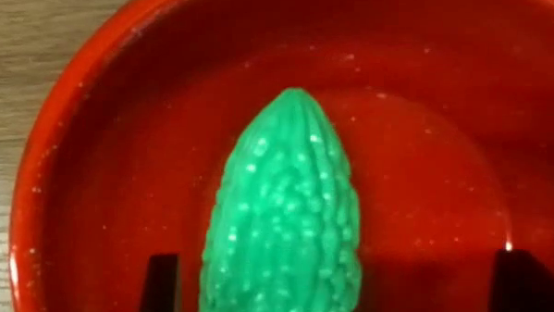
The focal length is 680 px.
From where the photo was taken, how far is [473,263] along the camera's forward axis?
199mm

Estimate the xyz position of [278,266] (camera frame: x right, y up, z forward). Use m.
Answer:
(0.000, -0.029, 0.177)

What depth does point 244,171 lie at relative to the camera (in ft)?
0.600

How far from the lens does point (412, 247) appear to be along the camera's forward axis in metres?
0.202

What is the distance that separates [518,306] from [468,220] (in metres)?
0.044

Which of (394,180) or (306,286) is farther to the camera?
(394,180)

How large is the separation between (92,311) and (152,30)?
0.082 metres

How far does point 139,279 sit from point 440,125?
0.098 m

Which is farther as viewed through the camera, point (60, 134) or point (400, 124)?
point (400, 124)

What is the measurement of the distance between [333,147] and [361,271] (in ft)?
0.144

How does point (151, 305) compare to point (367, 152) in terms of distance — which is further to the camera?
point (367, 152)

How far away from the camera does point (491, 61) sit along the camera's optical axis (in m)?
0.168

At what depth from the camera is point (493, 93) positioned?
0.178 metres

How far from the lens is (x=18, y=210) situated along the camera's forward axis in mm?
166

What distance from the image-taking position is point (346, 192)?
18.4cm

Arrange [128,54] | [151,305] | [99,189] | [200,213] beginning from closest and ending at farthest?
[151,305]
[128,54]
[99,189]
[200,213]

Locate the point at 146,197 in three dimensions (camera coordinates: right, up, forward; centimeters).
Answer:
(-3.9, -1.2, 19.8)

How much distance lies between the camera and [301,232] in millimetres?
177

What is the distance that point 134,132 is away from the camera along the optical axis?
0.185 metres

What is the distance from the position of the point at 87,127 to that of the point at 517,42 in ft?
0.337

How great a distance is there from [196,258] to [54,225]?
49mm

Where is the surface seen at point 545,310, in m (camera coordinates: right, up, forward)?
(0.056, -0.033, 0.145)

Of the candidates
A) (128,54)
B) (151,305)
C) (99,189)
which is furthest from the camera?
(99,189)
